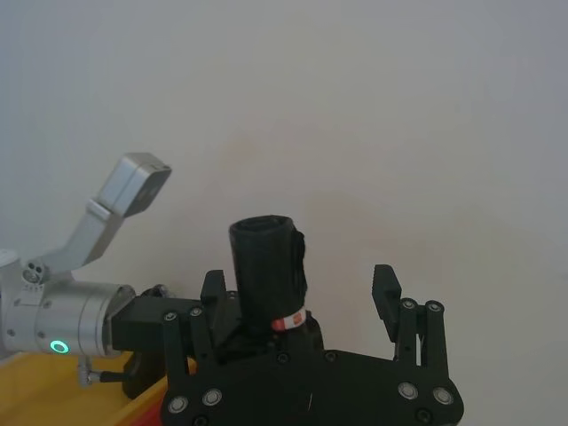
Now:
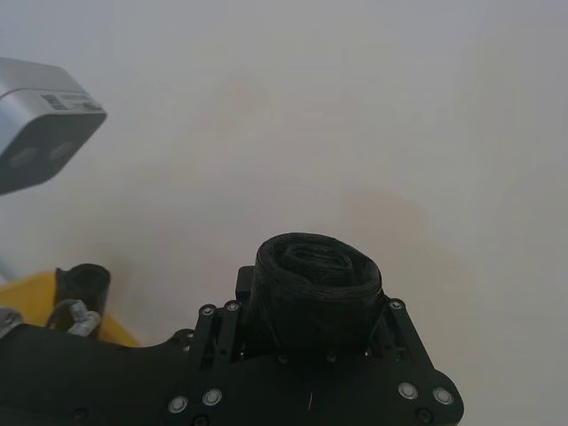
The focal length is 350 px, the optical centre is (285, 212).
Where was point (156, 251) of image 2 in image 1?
[198, 271]
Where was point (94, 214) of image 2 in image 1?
[148, 254]
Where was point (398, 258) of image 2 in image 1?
[360, 232]
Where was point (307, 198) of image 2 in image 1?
[294, 206]
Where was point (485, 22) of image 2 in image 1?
[371, 78]
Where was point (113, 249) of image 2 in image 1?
[166, 278]
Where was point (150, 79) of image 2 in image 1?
[177, 150]
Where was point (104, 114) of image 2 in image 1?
[170, 170]
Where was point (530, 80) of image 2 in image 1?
[403, 105]
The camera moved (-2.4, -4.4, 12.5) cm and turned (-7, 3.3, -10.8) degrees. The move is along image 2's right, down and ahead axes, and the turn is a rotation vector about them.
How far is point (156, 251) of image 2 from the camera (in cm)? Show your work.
Same point in image 1: (198, 271)
Lens distortion: small
Corrected for the turn = (198, 271) rotated by (7, -3.3, 10.8) degrees = (172, 209)
Parallax in y = 209 - 251 = -42 px
Pixels from centre = 209 - 212 = -3 px
Depth = (focal length · move down - pixels from centre · move ahead) / parallax = (350 · (-4.4) - (-3) · 12.5) / (-42) = (-1540 - (-37.5)) / (-42) = -1502.5 / (-42) = 35.8 cm
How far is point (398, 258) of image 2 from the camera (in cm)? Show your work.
Same point in image 1: (360, 232)
Lens distortion: small
Corrected for the turn = (360, 232) rotated by (7, -3.3, 10.8) degrees = (338, 201)
Parallax in x = 338 - 398 = -60 px
Pixels from centre = 338 - 285 = 53 px
Depth = (focal length · move right - pixels from centre · move ahead) / parallax = (350 · (-2.4) - 53 · 12.5) / (-60) = (-840 - 662.5) / (-60) = -1502.5 / (-60) = 25.0 cm
